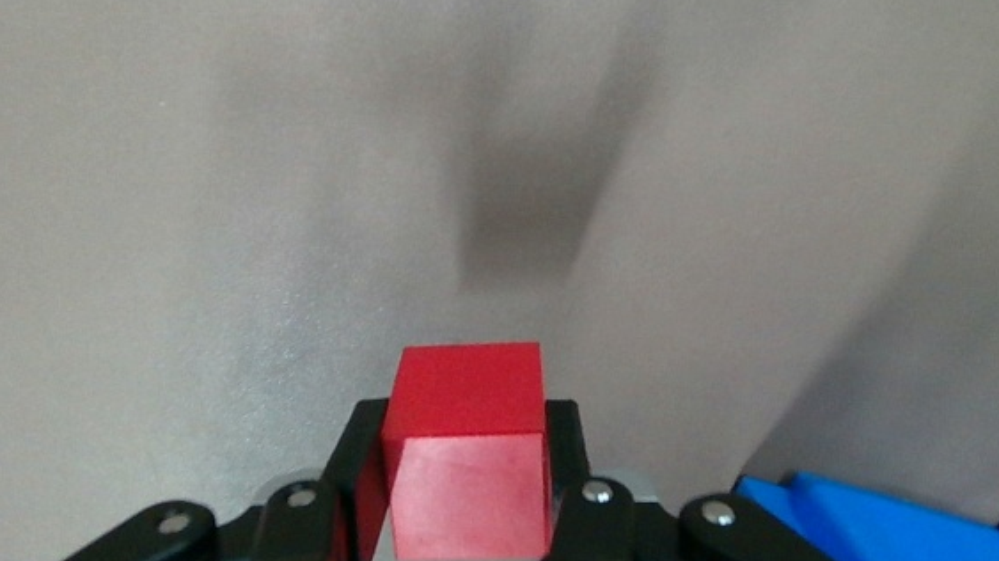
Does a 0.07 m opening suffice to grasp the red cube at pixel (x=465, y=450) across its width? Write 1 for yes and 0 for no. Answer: 1
